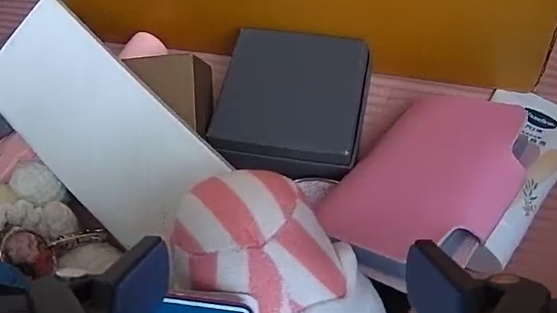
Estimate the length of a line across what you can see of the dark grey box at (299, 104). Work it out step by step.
Actual size ≈ 7.3 cm
Opposite edges: (221, 92), (362, 114)
Apparent size = √((362 − 221)² + (114 − 92)²) = 143 px
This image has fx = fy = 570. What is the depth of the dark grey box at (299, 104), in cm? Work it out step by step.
Distance = focal length × actual size ÷ apparent size = 570 × 7.3 ÷ 143 = 29.1 cm
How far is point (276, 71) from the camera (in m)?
0.296
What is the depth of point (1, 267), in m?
0.197
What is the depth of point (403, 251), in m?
0.211
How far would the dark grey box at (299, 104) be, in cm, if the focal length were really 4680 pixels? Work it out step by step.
Distance = focal length × actual size ÷ apparent size = 4680 × 7.3 ÷ 143 = 238.9 cm
